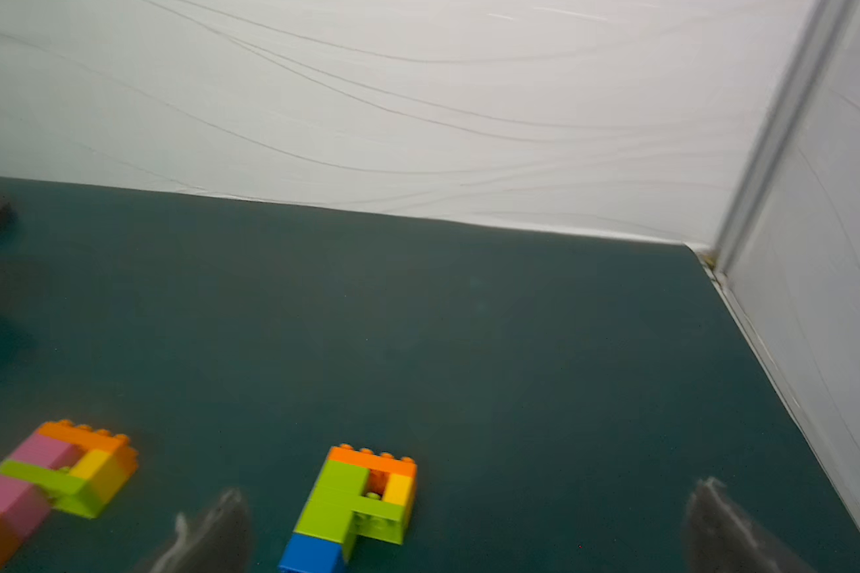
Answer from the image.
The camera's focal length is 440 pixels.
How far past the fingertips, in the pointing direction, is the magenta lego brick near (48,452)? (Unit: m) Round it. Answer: about 0.16 meters
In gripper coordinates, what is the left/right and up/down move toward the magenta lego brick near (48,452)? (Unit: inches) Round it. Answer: left 12 inches, down 7 inches
